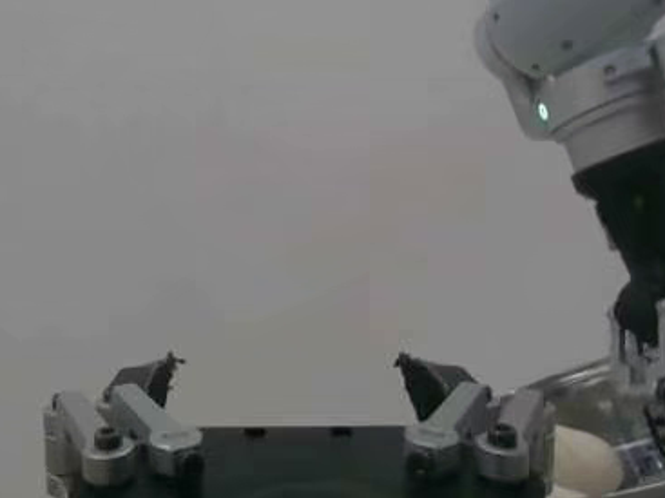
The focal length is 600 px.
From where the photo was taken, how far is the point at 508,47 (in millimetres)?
355

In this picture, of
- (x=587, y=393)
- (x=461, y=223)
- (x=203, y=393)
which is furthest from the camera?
(x=461, y=223)

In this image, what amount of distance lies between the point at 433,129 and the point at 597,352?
1.134ft

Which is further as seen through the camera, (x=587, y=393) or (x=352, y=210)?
(x=352, y=210)

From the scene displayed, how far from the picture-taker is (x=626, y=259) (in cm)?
35.4

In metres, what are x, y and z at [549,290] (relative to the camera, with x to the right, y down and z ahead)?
(0.269, 0.052, 0.790)

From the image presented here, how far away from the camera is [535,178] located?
0.804m

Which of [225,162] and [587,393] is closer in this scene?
[587,393]

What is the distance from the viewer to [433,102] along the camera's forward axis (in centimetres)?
77.2

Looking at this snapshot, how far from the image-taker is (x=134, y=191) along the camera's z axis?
0.649 meters

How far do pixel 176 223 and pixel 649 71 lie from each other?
1.581ft

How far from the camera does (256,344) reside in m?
0.671

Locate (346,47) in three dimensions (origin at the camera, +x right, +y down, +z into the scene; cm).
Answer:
(1.6, -25.1, 74.5)

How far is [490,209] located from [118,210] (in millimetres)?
456

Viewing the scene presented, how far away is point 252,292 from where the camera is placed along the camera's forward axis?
67.7 centimetres

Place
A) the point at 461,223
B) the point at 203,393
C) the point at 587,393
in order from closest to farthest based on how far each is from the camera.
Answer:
the point at 587,393
the point at 203,393
the point at 461,223

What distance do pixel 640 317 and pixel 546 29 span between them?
0.537ft

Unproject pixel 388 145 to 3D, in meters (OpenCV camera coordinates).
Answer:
(0.066, -0.128, 0.746)

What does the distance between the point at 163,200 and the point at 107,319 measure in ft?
0.480

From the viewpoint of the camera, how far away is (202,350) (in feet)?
2.143

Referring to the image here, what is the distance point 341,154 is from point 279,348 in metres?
0.242

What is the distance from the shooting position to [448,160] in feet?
2.523
